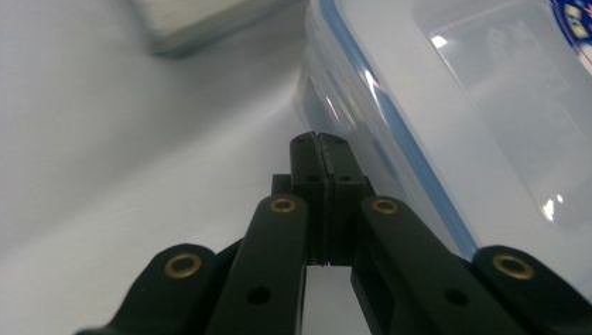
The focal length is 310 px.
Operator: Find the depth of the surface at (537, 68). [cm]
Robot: 18.5 cm
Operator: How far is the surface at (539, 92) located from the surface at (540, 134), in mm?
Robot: 27 mm
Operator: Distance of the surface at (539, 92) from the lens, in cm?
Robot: 18.1 cm
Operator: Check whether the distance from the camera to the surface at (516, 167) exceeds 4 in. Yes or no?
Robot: Yes
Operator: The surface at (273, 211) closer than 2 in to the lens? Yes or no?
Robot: No
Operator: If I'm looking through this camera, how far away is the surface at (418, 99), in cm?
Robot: 16.6 cm
